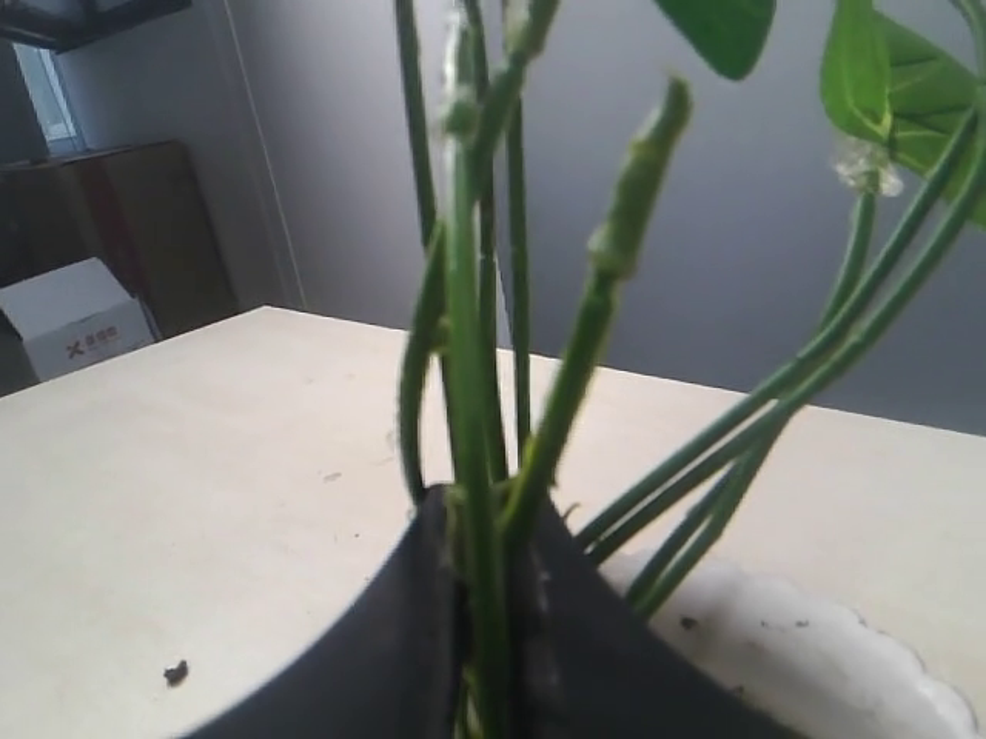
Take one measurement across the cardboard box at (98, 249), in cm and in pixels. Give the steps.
Physical span ≈ 41.0 cm
Edges: (37, 269), (207, 214)
Span in the image = sqrt((207 - 37)^2 + (269 - 214)^2) = 179 px
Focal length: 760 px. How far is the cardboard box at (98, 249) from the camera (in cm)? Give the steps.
Distance = focal length * physical span / span in the image = 760 * 41.0 / 179 = 174.1 cm
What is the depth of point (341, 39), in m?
1.15
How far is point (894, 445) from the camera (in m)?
0.37
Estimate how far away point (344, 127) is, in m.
1.23
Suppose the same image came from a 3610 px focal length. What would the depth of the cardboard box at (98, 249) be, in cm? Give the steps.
Distance = focal length * physical span / span in the image = 3610 * 41.0 / 179 = 826.9 cm
